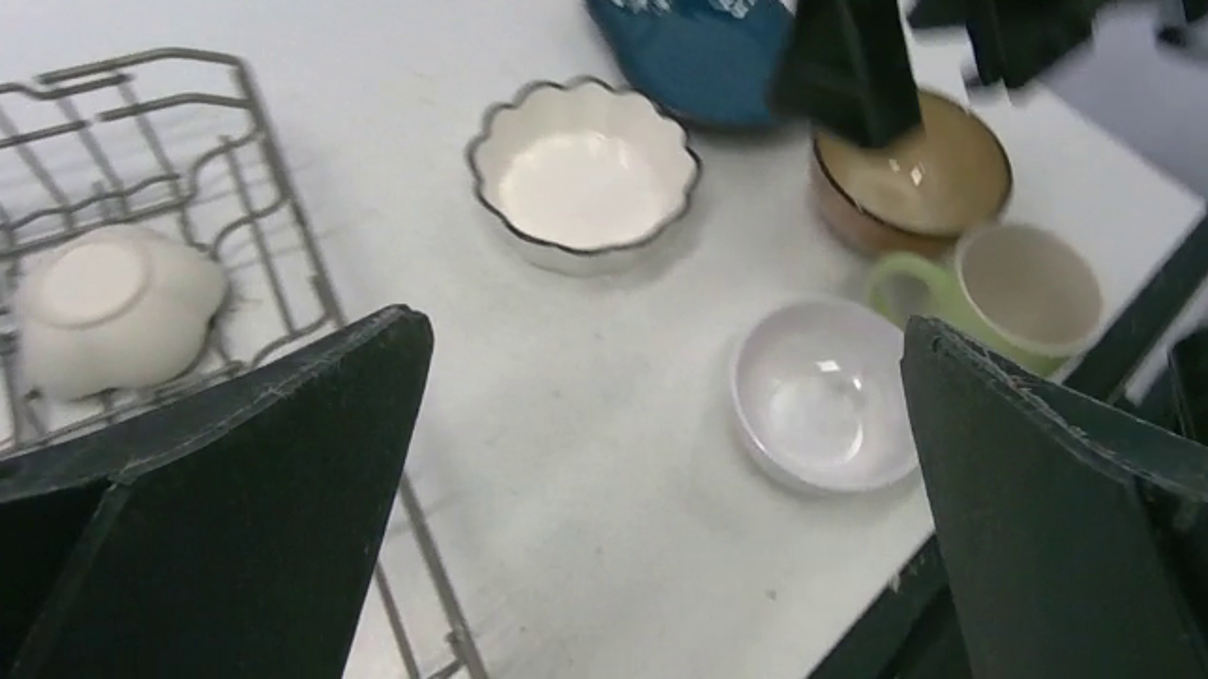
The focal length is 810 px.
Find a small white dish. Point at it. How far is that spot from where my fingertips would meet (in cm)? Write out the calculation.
Where the fingertips would meet: at (661, 331), depth ≈ 14.9 cm
Small white dish: at (122, 295), depth ≈ 39.8 cm
Ahead = object depth − fingertip depth = 39.8 − 14.9 = 24.9 cm
Right of the fingertips ≈ -27.6 cm
Down from the fingertips ≈ 1.1 cm
Total distance = √(ahead² + right² + down²) = √(24.9² + (-27.6)² + 1.1²) = 37.2 cm
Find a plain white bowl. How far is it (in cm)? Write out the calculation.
Position in the image: (818, 387)
Edge pixels: (808, 300), (832, 490)
Span in the image = √((832 − 808)² + (490 − 300)²) = 192 px
True span ≈ 10.5 cm
Depth = focal length × true span ÷ span in the image = 810 × 10.5 ÷ 192 = 44.3 cm
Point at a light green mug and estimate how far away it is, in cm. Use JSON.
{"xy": [1017, 293], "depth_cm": 46.0}
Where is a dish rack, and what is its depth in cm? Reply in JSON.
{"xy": [128, 139], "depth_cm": 51.1}
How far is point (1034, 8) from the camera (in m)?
0.248
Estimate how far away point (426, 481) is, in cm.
41.8
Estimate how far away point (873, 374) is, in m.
0.476
